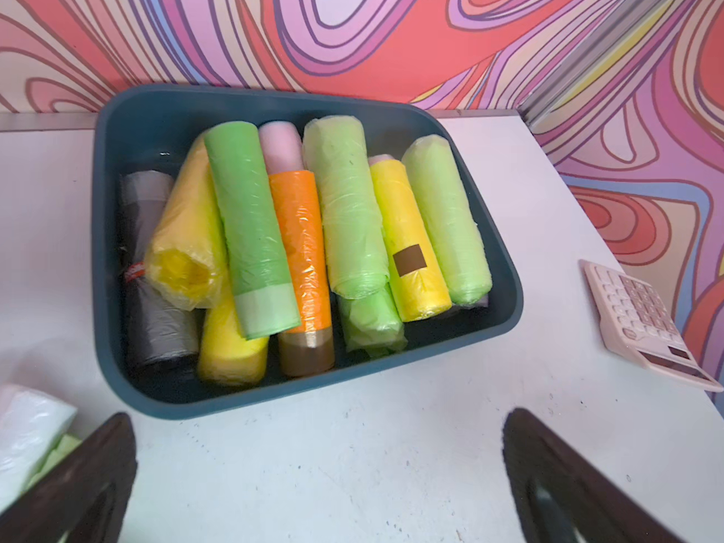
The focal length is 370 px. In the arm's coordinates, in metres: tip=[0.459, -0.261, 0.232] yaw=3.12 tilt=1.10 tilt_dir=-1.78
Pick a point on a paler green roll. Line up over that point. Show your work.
Paler green roll: pixel (333, 138)
Spot straight below the gripper: (208, 472)
Offset right in the image ≈ 0.058 m
Offset up in the image ≈ 0.229 m
Image right, in the arm's axes = (cos(yaw), sin(yaw)) = (cos(3.12), sin(3.12)) = (-1.000, 0.022)
Image up, in the arm's axes = (-sin(yaw), cos(yaw)) = (-0.022, -1.000)
Move = offset right * image right + offset up * image up = 0.058 * (-1.000, 0.022) + 0.229 * (-0.022, -1.000) = (-0.063, -0.228) m
Target = tip + move = (0.459, -0.261) + (-0.063, -0.228) = (0.396, -0.489) m
Distance to move = sqrt((-0.063)^2 + (-0.228)^2) = 0.237 m
Lined up to begin with (within 0.02 m)? 0.237 >= 0.02, so no
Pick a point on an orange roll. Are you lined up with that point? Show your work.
Orange roll: pixel (308, 353)
Spot straight below the gripper: (208, 472)
Offset right in the image ≈ 0.056 m
Offset up in the image ≈ 0.071 m
Image right, in the arm's axes = (cos(yaw), sin(yaw)) = (cos(3.12), sin(3.12)) = (-1.000, 0.022)
Image up, in the arm's axes = (-sin(yaw), cos(yaw)) = (-0.022, -1.000)
Move = offset right * image right + offset up * image up = 0.056 * (-1.000, 0.022) + 0.071 * (-0.022, -1.000) = (-0.058, -0.070) m
Target = tip + move = (0.459, -0.261) + (-0.058, -0.070) = (0.401, -0.331) m
Distance to move = sqrt((-0.058)^2 + (-0.070)^2) = 0.091 m
Lined up (within 0.02 m)? 0.091 >= 0.02, so no
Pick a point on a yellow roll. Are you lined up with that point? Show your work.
Yellow roll: pixel (419, 286)
Spot straight below the gripper: (208, 472)
Offset right in the image ≈ 0.135 m
Offset up in the image ≈ 0.117 m
Image right, in the arm's axes = (cos(yaw), sin(yaw)) = (cos(3.12), sin(3.12)) = (-1.000, 0.022)
Image up, in the arm's axes = (-sin(yaw), cos(yaw)) = (-0.022, -1.000)
Move = offset right * image right + offset up * image up = 0.135 * (-1.000, 0.022) + 0.117 * (-0.022, -1.000) = (-0.138, -0.114) m
Target = tip + move = (0.459, -0.261) + (-0.138, -0.114) = (0.321, -0.375) m
Distance to move = sqrt((-0.138)^2 + (-0.114)^2) = 0.179 m
Lined up (within 0.02 m)? 0.179 >= 0.02, so no
